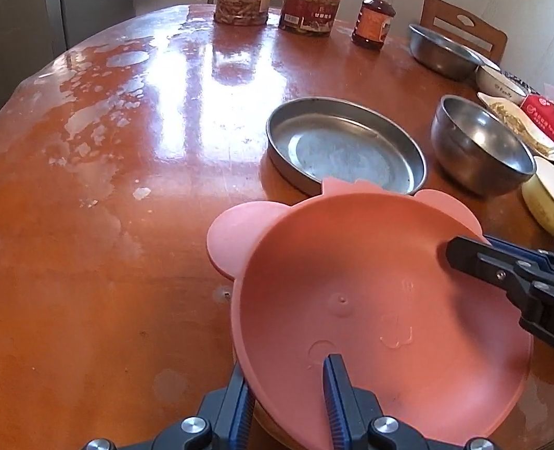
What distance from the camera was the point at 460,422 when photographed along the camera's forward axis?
0.108m

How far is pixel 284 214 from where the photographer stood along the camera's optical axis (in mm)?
144

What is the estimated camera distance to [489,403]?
0.359 feet

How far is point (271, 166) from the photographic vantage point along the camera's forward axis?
0.821 ft

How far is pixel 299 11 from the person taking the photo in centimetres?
46.6

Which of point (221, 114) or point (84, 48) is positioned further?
point (84, 48)

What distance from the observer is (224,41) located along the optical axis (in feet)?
1.401

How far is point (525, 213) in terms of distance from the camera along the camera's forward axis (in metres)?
0.288

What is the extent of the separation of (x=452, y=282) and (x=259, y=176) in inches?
6.04

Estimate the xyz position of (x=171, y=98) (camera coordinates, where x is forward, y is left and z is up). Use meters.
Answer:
(0.300, 0.108, 0.134)

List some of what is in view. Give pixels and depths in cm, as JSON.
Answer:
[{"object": "table", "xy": [98, 209], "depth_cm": 20.1}]

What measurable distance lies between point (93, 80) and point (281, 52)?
0.257 m

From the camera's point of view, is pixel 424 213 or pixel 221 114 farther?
pixel 221 114

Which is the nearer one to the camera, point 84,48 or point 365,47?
point 84,48

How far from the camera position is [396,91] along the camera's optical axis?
0.402m

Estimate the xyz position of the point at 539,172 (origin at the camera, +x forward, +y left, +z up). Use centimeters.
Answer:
(29.1, -31.6, 8.2)

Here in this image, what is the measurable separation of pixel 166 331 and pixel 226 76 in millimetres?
299

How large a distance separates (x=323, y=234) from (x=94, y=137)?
0.753 ft
